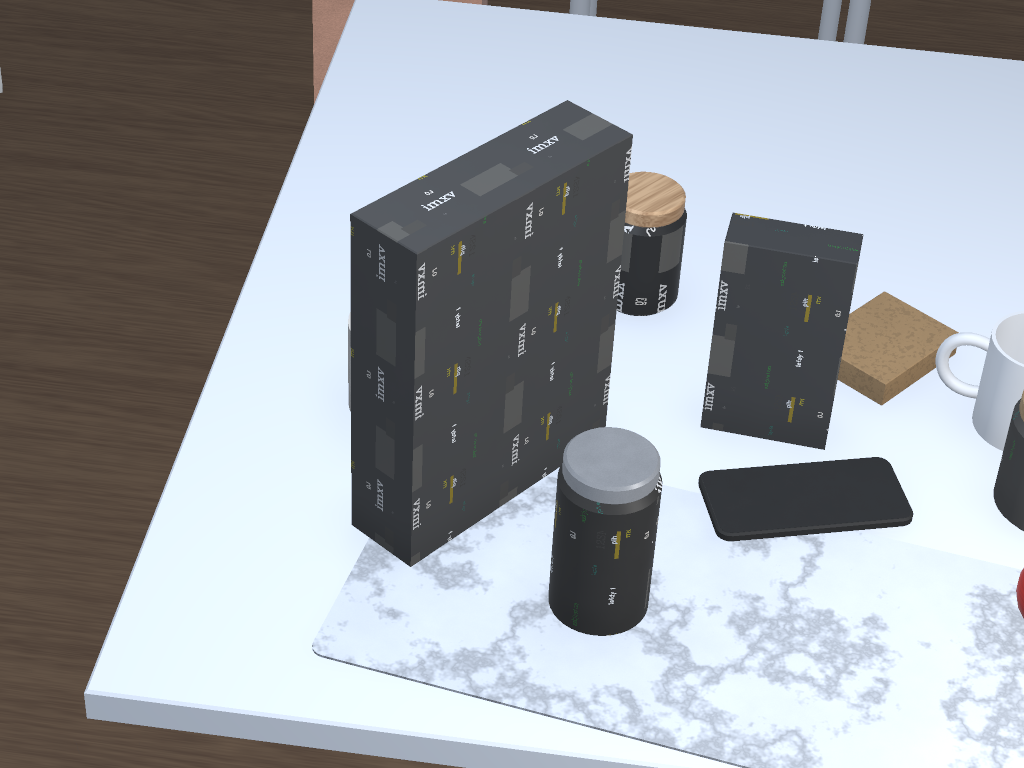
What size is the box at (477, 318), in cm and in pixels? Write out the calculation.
Actual size ≈ 28.8 cm
Edges: (457, 535), (495, 138)
Size in pixels = √((495 − 457)² + (535 − 138)²) = 399 px
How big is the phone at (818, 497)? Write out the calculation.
Actual size ≈ 14.8 cm
Edges: (706, 507), (902, 490)
Size in pixels = √((902 − 706)² + (507 − 490)²) = 197 px
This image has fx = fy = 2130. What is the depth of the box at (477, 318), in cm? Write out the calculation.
Depth = focal length × actual size / size in pixels = 2130 × 28.8 / 399 = 153.7 cm
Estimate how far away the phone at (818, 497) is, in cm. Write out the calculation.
Depth = focal length × actual size / size in pixels = 2130 × 14.8 / 197 = 160.0 cm
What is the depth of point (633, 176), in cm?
171.1
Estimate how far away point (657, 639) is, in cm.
145.0
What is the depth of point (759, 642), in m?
1.453
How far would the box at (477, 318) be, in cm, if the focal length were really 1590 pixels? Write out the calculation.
Depth = focal length × actual size / size in pixels = 1590 × 28.8 / 399 = 114.8 cm
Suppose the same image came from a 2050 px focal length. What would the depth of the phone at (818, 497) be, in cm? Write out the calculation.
Depth = focal length × actual size / size in pixels = 2050 × 14.8 / 197 = 154.0 cm
